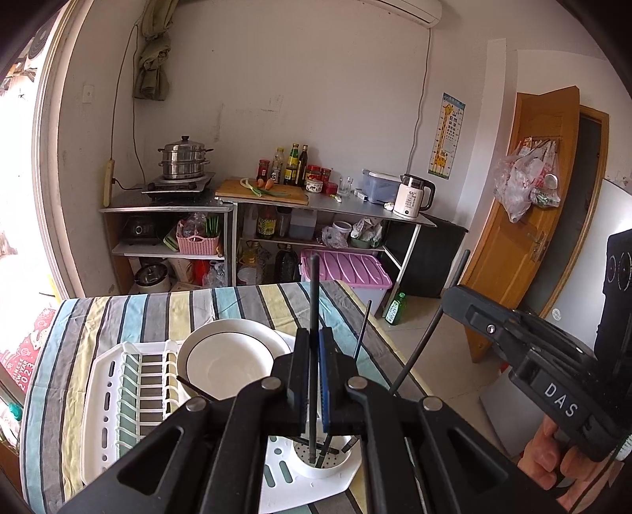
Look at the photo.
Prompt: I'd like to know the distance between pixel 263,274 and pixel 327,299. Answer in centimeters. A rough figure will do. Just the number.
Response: 108

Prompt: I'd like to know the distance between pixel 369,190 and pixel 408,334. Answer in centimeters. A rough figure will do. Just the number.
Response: 97

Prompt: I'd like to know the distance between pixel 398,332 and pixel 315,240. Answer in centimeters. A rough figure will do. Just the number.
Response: 82

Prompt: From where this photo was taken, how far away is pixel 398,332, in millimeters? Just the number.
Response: 1514

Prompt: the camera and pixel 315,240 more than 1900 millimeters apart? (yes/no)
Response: No.

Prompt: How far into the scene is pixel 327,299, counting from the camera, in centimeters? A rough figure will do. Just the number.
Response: 55

